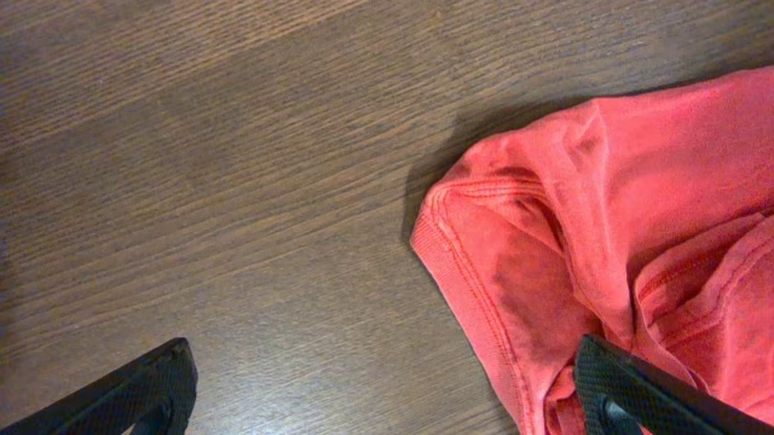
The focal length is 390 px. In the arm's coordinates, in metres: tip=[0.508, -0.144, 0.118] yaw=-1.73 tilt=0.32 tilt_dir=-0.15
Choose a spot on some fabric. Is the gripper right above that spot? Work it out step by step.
Fabric: pixel (595, 228)
Spot straight below the gripper: (386, 248)
Gap right in the picture ~ 0.108 m
Gap up in the picture ~ 0.014 m
Picture right, in the arm's axes = (cos(yaw), sin(yaw)) = (cos(-1.73), sin(-1.73)) = (-0.159, -0.987)
Picture up, in the arm's axes = (-sin(yaw), cos(yaw)) = (0.987, -0.159)
Move = gap right * picture right + gap up * picture up = 0.108 * (-0.159, -0.987) + 0.014 * (0.987, -0.159) = (-0.003, -0.109) m
Target = tip + move = (0.508, -0.144) + (-0.003, -0.109) = (0.505, -0.253) m
Distance to move = sqrt((-0.003)**2 + (-0.109)**2) = 0.109 m
Lined up (within 0.02 m)? 0.109 >= 0.02, so no
